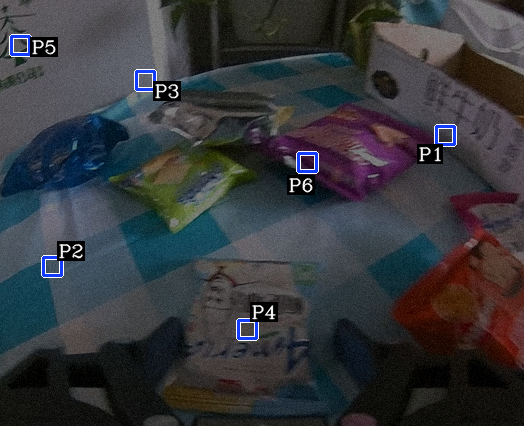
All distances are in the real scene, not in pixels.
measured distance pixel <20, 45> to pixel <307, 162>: 15.1 inches.
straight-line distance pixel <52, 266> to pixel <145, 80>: 10.9 inches.
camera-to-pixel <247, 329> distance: 5.5 inches.
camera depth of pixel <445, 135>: 10.7 inches.
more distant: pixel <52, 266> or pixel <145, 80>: Pixel <145, 80>.
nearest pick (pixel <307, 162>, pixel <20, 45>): Pixel <307, 162>.
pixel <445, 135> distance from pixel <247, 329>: 9.9 inches.
